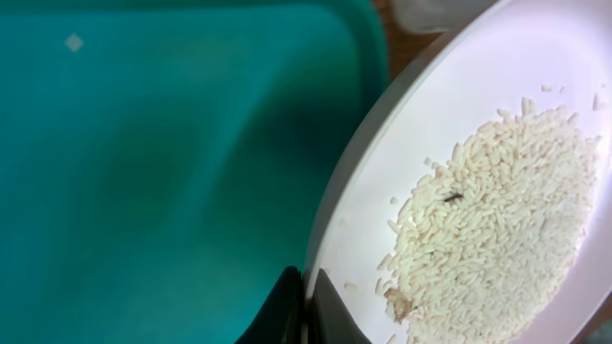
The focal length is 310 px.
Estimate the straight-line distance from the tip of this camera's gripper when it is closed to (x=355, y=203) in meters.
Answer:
0.030

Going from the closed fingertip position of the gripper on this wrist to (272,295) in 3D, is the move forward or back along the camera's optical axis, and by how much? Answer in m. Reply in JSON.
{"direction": "back", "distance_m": 0.021}

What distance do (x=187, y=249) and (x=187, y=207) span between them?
0.028 metres

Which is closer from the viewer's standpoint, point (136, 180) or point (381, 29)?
point (136, 180)

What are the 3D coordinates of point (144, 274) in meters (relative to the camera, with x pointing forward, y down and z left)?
(0.189, 0.064, 0.097)

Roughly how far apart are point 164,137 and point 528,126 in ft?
0.584

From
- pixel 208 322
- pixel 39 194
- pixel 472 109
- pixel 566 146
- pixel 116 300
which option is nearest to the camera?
pixel 472 109

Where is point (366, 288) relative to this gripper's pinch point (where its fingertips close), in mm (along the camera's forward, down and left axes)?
(17, 7, -23)

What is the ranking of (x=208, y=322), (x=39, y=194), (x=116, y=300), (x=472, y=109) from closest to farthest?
(x=472, y=109) < (x=39, y=194) < (x=116, y=300) < (x=208, y=322)

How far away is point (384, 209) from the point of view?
102 mm

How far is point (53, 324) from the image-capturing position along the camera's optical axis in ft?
0.570

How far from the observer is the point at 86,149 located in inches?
6.48

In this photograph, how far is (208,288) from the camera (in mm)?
208

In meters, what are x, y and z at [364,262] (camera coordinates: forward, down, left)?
(0.106, 0.031, -0.021)

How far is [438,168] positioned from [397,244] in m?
0.030

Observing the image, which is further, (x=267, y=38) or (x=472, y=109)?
(x=267, y=38)

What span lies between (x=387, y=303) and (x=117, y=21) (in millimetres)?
186

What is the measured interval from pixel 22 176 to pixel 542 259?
261mm

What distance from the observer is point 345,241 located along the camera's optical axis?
0.099 metres

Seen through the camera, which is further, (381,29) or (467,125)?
(381,29)

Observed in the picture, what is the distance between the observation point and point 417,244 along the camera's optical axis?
11.4 centimetres

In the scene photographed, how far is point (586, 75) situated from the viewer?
0.119 metres

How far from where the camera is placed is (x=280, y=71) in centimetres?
20.0

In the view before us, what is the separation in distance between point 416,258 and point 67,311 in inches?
7.60

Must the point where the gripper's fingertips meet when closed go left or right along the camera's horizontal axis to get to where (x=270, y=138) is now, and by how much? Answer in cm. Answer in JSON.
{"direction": "left", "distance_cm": 2.2}

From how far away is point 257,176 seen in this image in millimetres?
207

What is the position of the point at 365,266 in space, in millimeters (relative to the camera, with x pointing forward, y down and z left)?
(107, 33, -22)
